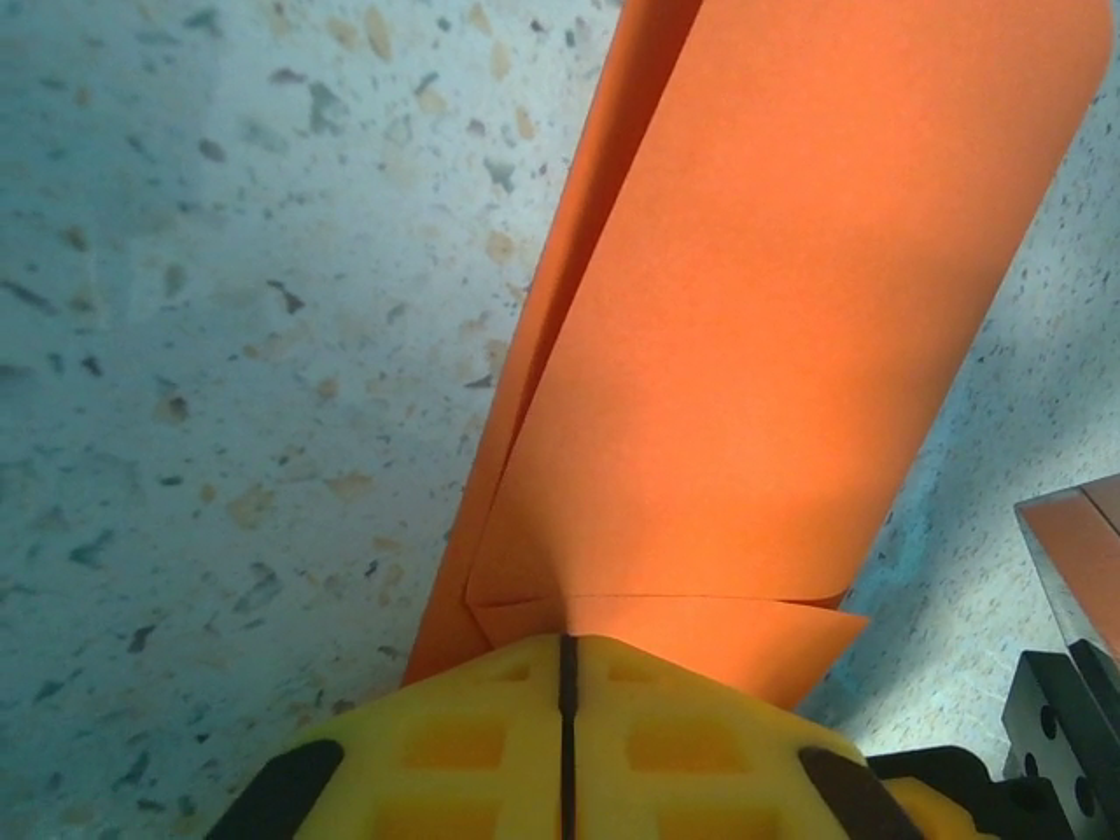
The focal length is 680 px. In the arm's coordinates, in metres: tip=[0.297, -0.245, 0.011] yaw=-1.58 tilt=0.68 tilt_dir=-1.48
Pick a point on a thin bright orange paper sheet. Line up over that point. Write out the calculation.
Thin bright orange paper sheet: pixel (807, 182)
Going straight down, the gripper lands at: (559, 660)
Error right in the image: about 0.037 m
Error up in the image: about 0.061 m
Image right, in the arm's axes = (cos(yaw), sin(yaw)) = (cos(-1.58), sin(-1.58)) = (-0.009, -1.000)
Image up, in the arm's axes = (-sin(yaw), cos(yaw)) = (1.000, -0.009)
Move = error right * image right + error up * image up = 0.037 * (-0.009, -1.000) + 0.061 * (1.000, -0.009) = (0.061, -0.038) m
Goal = tip + move = (0.297, -0.245) + (0.061, -0.038) = (0.358, -0.283) m
Length of the move = sqrt(0.061^2 + (-0.038)^2) = 0.072 m
Lined up to begin with (within 0.02 m)? 0.072 >= 0.02, so no
